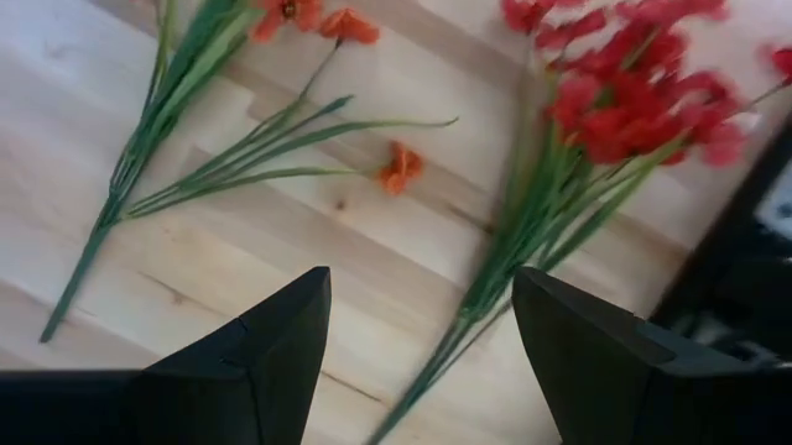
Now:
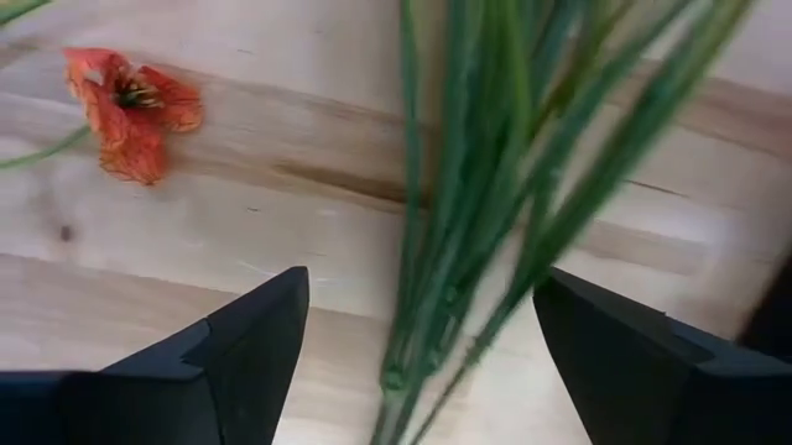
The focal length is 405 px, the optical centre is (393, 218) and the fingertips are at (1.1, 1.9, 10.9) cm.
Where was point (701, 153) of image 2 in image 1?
[609, 243]
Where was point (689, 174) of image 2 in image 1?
[600, 250]
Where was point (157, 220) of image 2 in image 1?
[382, 212]
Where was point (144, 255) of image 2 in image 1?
[369, 226]
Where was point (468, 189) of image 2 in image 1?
[522, 235]
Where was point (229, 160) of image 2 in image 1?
[424, 195]
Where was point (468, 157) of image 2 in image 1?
[527, 220]
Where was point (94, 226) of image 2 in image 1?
[353, 207]
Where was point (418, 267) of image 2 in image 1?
[486, 264]
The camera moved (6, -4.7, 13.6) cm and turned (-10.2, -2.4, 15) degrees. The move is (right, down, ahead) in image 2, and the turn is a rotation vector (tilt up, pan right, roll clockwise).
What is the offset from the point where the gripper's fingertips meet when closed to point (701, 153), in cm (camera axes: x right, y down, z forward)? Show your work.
In image 1: (609, 243)
Lens distortion: small
With the camera's turn undone = (609, 243) rotated by (10.2, 2.4, -15) degrees = (625, 109)
Disparity in x = 625 - 701 = -76 px
Pixels from centre = 625 - 393 = 232 px
Depth = (focal length * move right - pixels from centre * move ahead) / disparity = (405 * 6 - 232 * 13.6) / (-76) = (2430 - 3155.2) / (-76) = -725.2 / (-76) = 9.5 cm
Right of the camera = (x - centre x) * depth / focal length = (701 - 393) * 9.5 / 405 = 7.2 cm
Down from the camera = (y - centre y) * depth / focal length = (153 - 218) * 9.5 / 405 = -1.5 cm
Offset = (right, down, depth) - fingertips = (7.2, -1.5, 9.5) - (1.1, 1.9, 10.9) = (6.1, -3.4, -1.4) cm
Would the fingertips close on that exact spot? no
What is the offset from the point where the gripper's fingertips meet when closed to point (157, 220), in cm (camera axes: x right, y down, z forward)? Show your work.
In image 1: (382, 212)
Lens distortion: small
With the camera's turn undone = (382, 212) rotated by (10.2, 2.4, -15) degrees = (388, 141)
Disparity in x = 388 - 157 = 231 px
Pixels from centre = 388 - 393 = -5 px
Depth = (focal length * move right - pixels from centre * move ahead) / disparity = (405 * 6 - (-5) * 13.6) / 231 = (2430 - (-68)) / 231 = 2498 / 231 = 10.8 cm
Right of the camera = (x - centre x) * depth / focal length = (157 - 393) * 10.8 / 405 = -6.3 cm
Down from the camera = (y - centre y) * depth / focal length = (220 - 218) * 10.8 / 405 = 0.1 cm
Offset = (right, down, depth) - fingertips = (-6.3, 0.1, 10.8) - (1.1, 1.9, 10.9) = (-7.4, -1.8, -0.1) cm
Would the fingertips close on that exact spot? no
